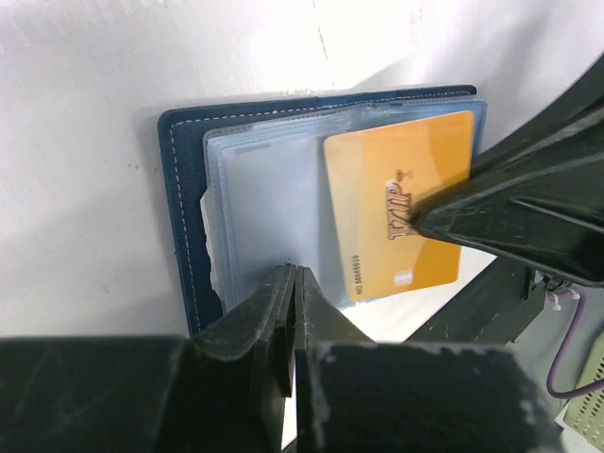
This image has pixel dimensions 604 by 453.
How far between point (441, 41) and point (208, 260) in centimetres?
14.0

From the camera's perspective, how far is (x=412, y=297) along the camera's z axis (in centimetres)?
23.2

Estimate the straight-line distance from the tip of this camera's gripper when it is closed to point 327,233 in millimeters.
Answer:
22

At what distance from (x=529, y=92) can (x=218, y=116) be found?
199 millimetres

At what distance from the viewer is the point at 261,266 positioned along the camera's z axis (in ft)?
0.478

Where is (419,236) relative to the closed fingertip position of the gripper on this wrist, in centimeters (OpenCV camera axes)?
(5.3, -1.3, 0.9)

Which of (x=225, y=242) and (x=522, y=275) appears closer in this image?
(x=225, y=242)

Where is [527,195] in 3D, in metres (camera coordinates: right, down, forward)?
(0.086, -0.013, 0.143)

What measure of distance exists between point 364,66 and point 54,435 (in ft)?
0.492

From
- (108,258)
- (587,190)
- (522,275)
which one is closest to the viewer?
(108,258)

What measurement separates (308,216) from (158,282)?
0.199 feet

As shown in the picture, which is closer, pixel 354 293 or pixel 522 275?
pixel 354 293

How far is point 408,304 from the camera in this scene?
0.760 feet

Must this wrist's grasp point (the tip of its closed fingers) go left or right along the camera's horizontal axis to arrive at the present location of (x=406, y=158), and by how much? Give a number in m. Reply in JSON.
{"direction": "right", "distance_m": 0.042}

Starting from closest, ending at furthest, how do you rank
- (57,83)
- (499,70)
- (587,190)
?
(57,83) → (587,190) → (499,70)

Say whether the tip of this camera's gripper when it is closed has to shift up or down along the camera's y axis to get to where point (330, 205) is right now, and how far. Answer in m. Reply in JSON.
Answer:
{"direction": "up", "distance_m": 0.026}

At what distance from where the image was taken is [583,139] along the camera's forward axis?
13.1 cm

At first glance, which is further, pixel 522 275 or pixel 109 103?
pixel 522 275

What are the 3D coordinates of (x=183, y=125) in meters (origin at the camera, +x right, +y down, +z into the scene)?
(-0.038, -0.032, 0.114)

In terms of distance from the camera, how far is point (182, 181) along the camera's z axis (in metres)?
0.119

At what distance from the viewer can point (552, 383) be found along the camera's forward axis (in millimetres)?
509

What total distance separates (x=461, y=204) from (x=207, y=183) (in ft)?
0.314

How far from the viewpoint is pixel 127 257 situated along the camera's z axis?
0.121m

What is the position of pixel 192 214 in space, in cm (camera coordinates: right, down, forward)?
(-3.8, -0.5, 12.5)

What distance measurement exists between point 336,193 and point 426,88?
0.071 m

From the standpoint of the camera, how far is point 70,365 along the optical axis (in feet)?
0.104

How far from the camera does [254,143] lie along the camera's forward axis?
122mm
